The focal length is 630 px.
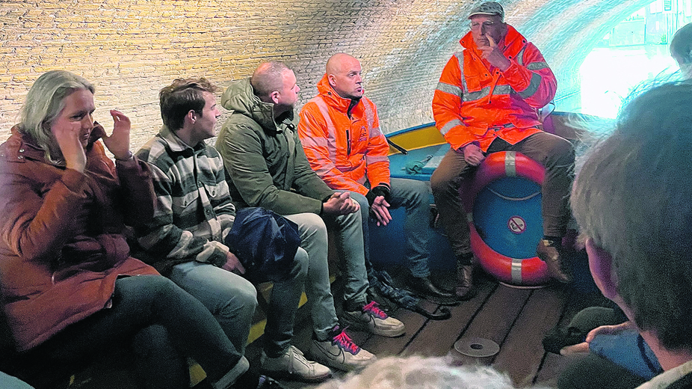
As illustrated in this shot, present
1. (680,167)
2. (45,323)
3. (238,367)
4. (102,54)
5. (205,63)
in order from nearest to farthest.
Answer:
(680,167)
(45,323)
(238,367)
(102,54)
(205,63)

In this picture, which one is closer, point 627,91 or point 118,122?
point 627,91

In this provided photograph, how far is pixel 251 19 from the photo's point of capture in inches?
137

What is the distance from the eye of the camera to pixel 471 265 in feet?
11.6

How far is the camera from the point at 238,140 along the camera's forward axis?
113 inches

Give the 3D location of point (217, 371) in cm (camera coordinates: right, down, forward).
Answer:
(-45, 63, 224)

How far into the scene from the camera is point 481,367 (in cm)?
270

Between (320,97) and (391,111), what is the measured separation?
225 cm

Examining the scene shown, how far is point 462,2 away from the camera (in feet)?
18.1

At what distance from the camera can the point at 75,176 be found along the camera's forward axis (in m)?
1.98

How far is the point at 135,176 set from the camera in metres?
2.20

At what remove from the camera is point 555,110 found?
13.5 feet

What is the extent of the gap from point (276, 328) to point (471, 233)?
1.44m

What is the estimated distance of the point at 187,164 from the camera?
2.47 meters

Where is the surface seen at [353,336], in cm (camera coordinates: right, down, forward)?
(3, 70, 310)

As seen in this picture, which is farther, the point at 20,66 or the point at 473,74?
the point at 473,74

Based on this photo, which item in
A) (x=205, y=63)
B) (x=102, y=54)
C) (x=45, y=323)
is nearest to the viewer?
(x=45, y=323)

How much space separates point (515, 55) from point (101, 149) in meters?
2.39

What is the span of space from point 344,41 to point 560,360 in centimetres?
277

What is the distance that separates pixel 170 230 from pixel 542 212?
1.99 m

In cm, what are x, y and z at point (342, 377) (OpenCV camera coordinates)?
(-1, 79, 274)

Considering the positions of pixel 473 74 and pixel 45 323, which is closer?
pixel 45 323

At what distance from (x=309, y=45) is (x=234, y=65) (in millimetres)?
708
